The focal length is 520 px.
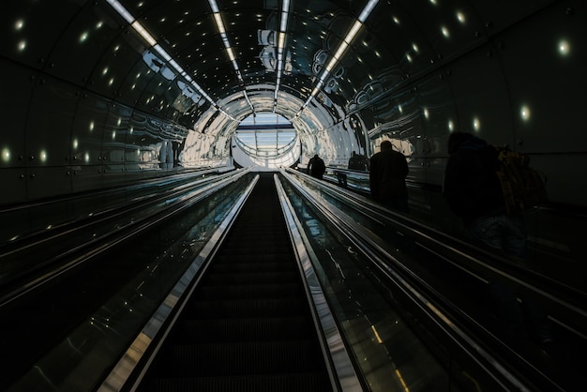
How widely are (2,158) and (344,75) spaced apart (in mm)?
8584

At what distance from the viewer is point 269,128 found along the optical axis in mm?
49969

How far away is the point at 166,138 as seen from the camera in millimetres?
16672

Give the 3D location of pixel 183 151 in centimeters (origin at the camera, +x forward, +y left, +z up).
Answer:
(2047, 437, 177)

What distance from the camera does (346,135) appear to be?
18172 mm

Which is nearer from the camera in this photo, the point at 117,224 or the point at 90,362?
the point at 90,362

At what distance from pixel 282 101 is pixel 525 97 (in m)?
23.4

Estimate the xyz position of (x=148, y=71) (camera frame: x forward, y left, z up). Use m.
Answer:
(11.36, 3.19, 2.73)

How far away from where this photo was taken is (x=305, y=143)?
39969mm

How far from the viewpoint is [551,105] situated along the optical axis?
4.77 meters

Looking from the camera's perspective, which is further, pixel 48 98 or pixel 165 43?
pixel 165 43

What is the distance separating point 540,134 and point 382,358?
11.0ft

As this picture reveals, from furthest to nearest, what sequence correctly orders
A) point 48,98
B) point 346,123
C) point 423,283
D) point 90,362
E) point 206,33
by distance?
point 346,123, point 206,33, point 48,98, point 90,362, point 423,283

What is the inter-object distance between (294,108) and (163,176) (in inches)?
530

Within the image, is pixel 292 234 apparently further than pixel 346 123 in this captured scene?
No

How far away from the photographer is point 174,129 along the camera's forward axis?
1769cm

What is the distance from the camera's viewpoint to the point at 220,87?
62.3 ft

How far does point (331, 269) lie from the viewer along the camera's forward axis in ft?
15.4

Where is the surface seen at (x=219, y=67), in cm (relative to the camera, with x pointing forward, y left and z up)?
(1563, 223, 390)

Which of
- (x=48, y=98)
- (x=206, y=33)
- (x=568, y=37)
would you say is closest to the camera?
(x=568, y=37)

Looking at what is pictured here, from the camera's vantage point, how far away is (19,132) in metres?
7.07

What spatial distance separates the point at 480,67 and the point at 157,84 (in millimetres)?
8694

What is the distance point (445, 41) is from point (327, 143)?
58.7 feet
